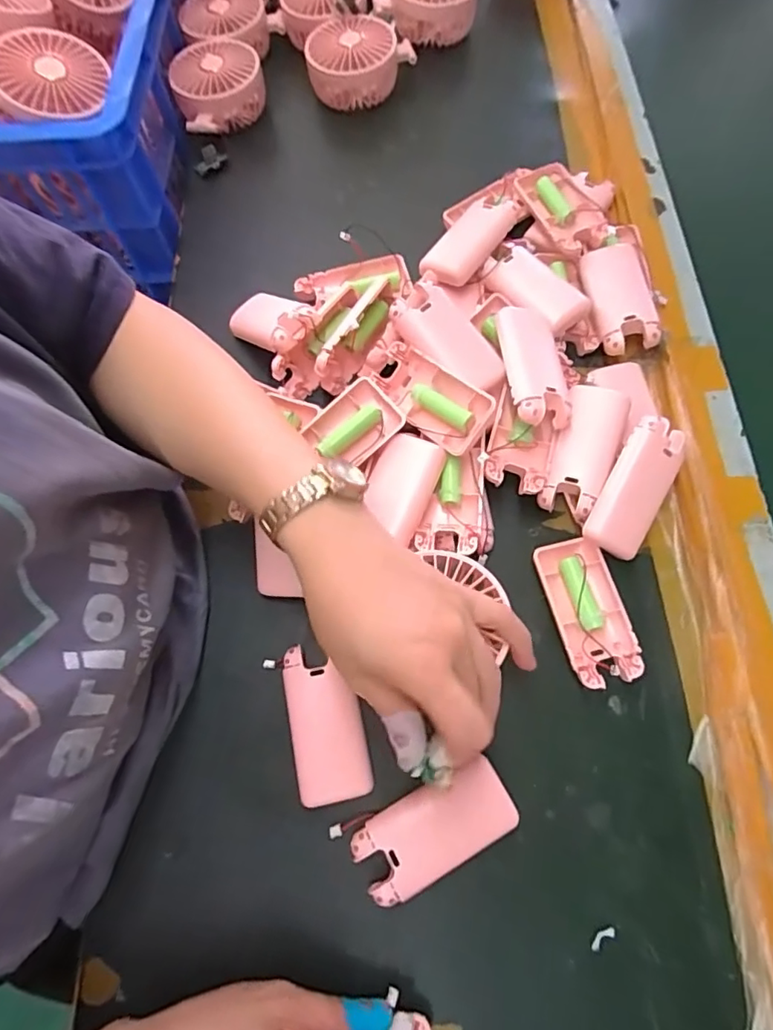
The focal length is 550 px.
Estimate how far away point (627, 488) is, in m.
0.362
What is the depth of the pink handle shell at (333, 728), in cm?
34.3
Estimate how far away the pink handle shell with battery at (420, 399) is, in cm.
38.6
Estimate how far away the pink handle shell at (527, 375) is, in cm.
39.0
